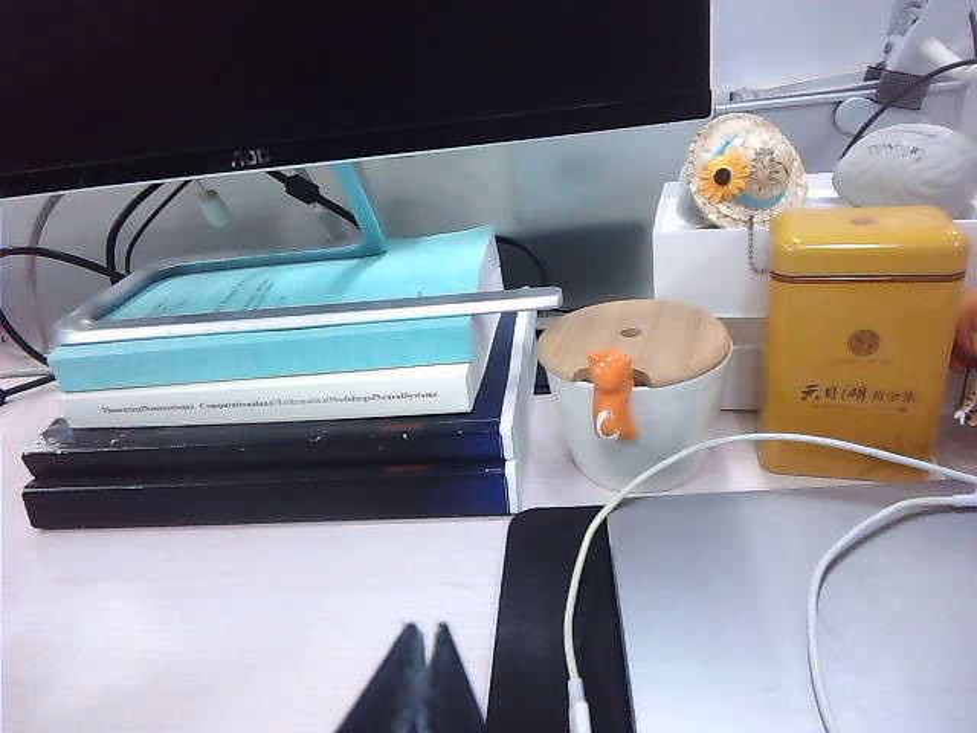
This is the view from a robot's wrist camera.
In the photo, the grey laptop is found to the right of the gripper.
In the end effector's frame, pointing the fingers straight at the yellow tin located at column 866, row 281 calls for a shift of 17.9 centimetres to the right and 5.8 centimetres down.
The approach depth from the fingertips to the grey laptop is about 15.3 centimetres.
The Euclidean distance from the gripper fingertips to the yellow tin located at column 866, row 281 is 30.8 centimetres.
